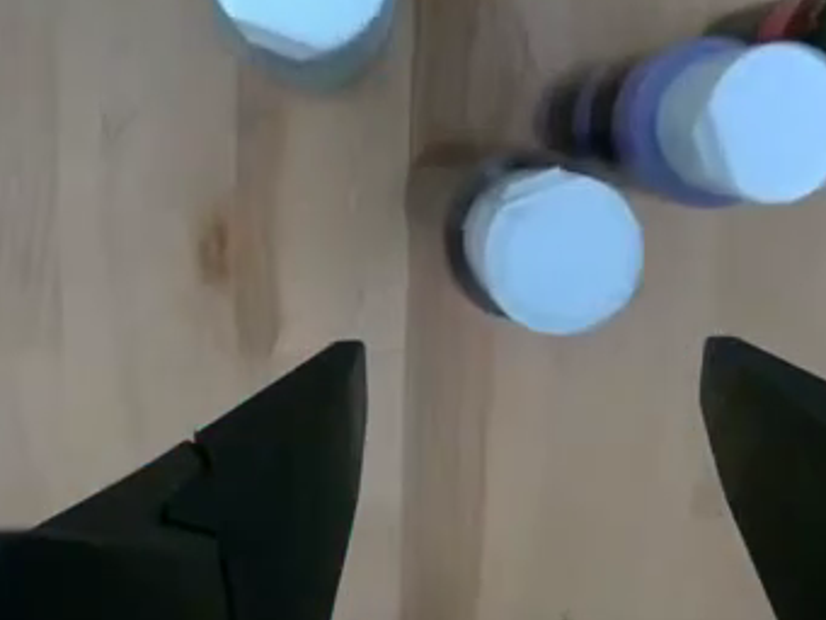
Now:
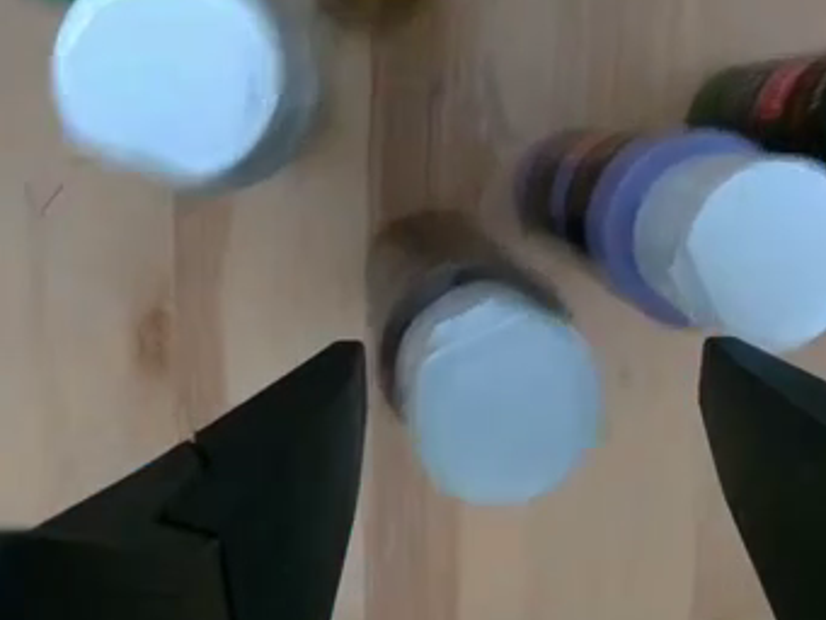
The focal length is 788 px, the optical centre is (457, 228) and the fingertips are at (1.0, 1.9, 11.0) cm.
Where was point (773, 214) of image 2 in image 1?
[777, 87]
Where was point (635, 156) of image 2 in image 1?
[655, 60]
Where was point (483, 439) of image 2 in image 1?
[547, 274]
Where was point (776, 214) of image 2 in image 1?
[779, 87]
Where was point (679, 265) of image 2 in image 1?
[700, 128]
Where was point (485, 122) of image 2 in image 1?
[514, 60]
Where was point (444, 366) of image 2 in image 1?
[515, 219]
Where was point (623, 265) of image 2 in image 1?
[648, 148]
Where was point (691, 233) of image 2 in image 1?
[710, 100]
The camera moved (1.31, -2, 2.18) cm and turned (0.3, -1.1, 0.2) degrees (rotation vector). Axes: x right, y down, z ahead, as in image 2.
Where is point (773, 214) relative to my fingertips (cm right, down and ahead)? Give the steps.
In image 1: (777, 87)
Lens distortion: small
With the camera's turn undone = (777, 87) rotated by (-0.3, 1.1, -0.2) degrees = (794, 89)
Disparity in y = 89 - 214 = -125 px
Pixels from centre = 89 - 228 = -139 px
Depth = (focal length * move down - pixels from centre * move ahead) / disparity = (788 * (-2) - (-139) * 2.18) / (-125) = (-1576 - (-303.02)) / (-125) = -1272.98 / (-125) = 10.2 cm
Right of the camera = (x - centre x) * depth / focal length = (773 - 457) * 10.2 / 788 = 4.1 cm
Down from the camera = (y - centre y) * depth / focal length = (214 - 228) * 10.2 / 788 = -0.2 cm
Offset = (right, down, depth) - fingertips = (4.1, -0.2, 10.2) - (1.0, 1.9, 11.0) = (3.1, -2.1, -0.8) cm
Between the fingers? no
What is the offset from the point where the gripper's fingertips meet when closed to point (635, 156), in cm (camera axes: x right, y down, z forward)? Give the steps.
In image 1: (655, 60)
Lens distortion: small
With the camera's turn undone = (655, 60) rotated by (-0.3, 1.1, -0.2) degrees = (670, 63)
Disparity in y = 63 - 156 = -93 px
Pixels from centre = 63 - 228 = -165 px
Depth = (focal length * move down - pixels from centre * move ahead) / disparity = (788 * (-2) - (-165) * 2.18) / (-93) = (-1576 - (-359.7)) / (-93) = -1216.3 / (-93) = 13.1 cm
Right of the camera = (x - centre x) * depth / focal length = (635 - 457) * 13.1 / 788 = 3.0 cm
Down from the camera = (y - centre y) * depth / focal length = (156 - 228) * 13.1 / 788 = -1.2 cm
Offset = (right, down, depth) - fingertips = (3.0, -1.2, 13.1) - (1.0, 1.9, 11.0) = (2.0, -3.1, 2.1) cm
Between the fingers? no
